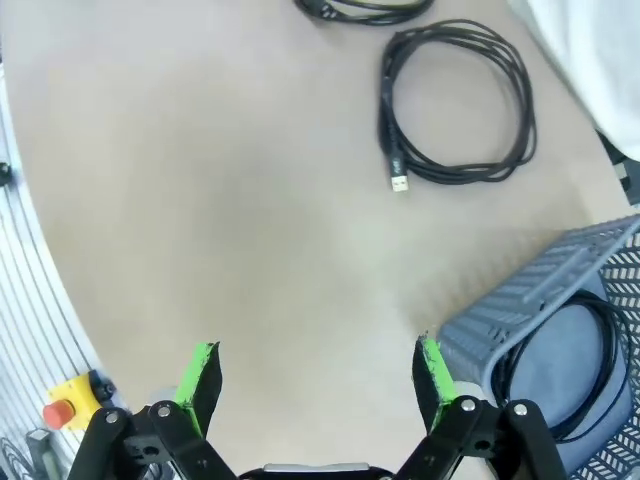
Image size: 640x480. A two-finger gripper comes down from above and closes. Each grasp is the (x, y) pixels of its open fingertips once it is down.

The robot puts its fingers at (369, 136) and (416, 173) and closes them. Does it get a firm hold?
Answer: No

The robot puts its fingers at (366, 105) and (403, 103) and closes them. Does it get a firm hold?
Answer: Yes

